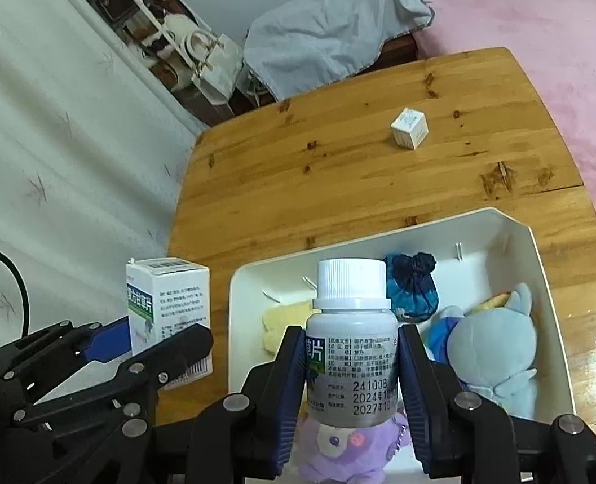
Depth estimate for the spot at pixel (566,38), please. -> Roughly 54.4 centimetres from the viewpoint.
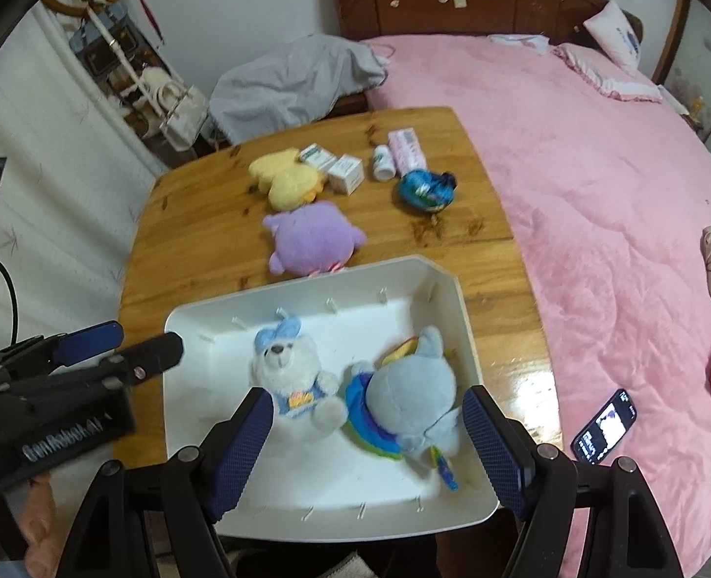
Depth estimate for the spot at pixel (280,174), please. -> Roughly 40.0 centimetres from the viewpoint.
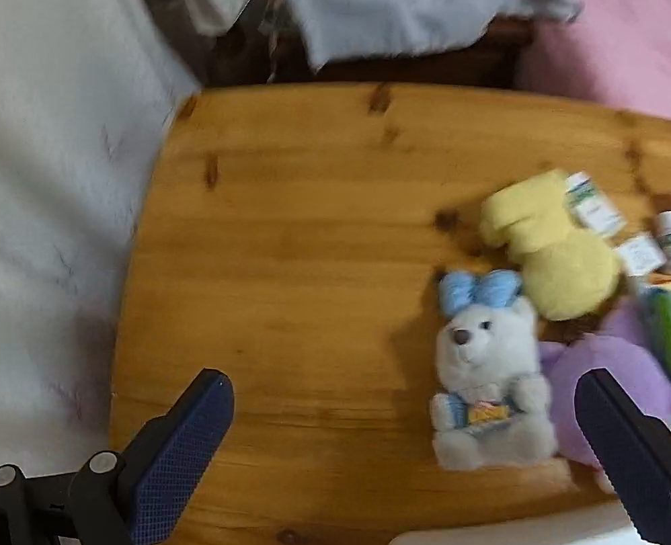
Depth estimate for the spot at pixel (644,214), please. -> Roughly 31.0 centimetres from the viewpoint.
